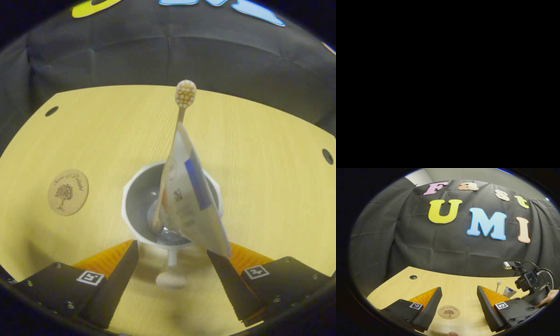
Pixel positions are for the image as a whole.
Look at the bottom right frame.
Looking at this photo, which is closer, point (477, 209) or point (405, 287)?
point (405, 287)

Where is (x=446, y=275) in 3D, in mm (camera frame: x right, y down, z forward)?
(-22, 230, 614)

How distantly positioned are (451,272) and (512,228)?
0.855 metres

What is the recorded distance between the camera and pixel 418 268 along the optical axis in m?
0.792

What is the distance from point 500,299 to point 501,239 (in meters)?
0.721

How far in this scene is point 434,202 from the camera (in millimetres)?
692

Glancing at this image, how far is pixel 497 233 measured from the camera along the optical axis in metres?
0.594

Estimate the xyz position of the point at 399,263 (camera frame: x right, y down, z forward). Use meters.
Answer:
(-0.668, 0.171, 0.845)

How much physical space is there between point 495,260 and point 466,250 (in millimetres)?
322

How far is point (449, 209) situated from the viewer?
0.686 metres

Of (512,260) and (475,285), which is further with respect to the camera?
(512,260)

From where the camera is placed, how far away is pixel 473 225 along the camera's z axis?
656 mm

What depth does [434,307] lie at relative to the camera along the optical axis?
8.8 cm

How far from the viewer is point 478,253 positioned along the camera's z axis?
66.4cm

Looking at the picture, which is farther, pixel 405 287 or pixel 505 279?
pixel 505 279

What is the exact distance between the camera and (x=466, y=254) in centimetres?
69.1

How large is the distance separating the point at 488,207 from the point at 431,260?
89.5cm
